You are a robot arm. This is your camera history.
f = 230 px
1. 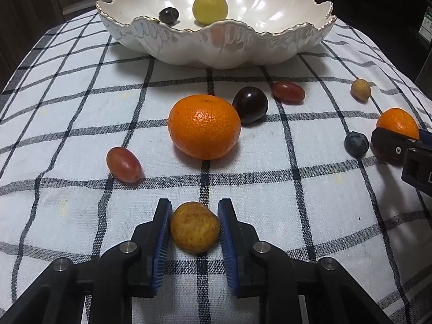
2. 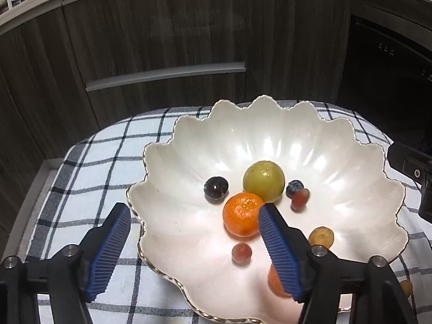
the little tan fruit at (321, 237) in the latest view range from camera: 17.7 cm.
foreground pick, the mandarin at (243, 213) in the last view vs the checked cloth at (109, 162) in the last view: The mandarin.
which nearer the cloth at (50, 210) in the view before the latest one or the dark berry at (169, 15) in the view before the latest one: The cloth.
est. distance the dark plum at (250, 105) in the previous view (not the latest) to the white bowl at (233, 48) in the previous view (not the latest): 4.4 cm.
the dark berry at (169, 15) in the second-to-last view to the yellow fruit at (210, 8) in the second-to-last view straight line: 5.6 cm.
